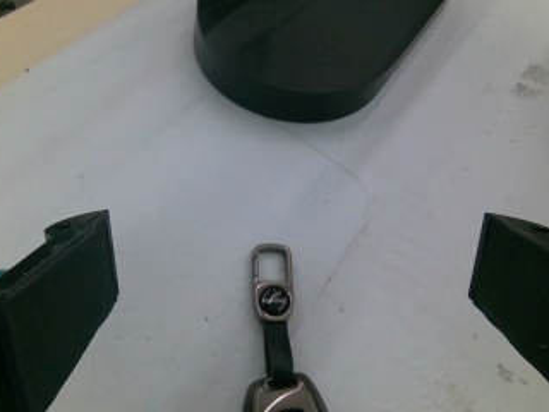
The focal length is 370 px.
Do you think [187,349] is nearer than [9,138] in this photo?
Yes

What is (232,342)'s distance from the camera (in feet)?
0.599

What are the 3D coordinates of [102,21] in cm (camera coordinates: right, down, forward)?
(-14.3, -15.3, 30.0)

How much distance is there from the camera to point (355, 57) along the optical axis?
0.294 meters

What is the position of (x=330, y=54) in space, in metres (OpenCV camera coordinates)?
(0.043, -0.118, 0.291)

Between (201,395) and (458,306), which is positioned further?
(458,306)

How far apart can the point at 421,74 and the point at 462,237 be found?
140 millimetres

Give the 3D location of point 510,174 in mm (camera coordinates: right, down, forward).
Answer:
(162, -22, 264)

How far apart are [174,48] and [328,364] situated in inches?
9.24

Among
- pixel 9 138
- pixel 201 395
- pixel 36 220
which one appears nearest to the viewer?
pixel 201 395

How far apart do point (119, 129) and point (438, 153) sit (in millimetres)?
214

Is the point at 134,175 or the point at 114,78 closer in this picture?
the point at 134,175

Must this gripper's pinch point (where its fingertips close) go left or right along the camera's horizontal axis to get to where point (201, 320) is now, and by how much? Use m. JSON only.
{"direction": "left", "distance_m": 0.040}

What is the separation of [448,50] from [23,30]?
34.7 centimetres

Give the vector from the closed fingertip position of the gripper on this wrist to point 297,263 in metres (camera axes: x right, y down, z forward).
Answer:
(0.009, 0.024, 0.094)

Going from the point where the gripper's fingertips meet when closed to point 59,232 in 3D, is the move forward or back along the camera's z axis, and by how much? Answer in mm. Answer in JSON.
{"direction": "back", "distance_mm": 35}

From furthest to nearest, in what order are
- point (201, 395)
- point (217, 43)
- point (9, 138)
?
point (217, 43)
point (9, 138)
point (201, 395)

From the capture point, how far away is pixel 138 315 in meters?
0.181

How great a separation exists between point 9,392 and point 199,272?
0.141m

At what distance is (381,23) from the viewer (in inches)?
12.61

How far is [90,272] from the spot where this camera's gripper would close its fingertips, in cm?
5.7

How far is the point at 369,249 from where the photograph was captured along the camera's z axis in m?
0.219

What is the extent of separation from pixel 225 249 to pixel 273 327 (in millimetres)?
49

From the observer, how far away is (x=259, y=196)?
0.734 ft

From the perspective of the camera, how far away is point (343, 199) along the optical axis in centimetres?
23.2

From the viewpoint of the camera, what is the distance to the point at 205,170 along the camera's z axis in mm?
226

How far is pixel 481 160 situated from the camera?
0.872 ft
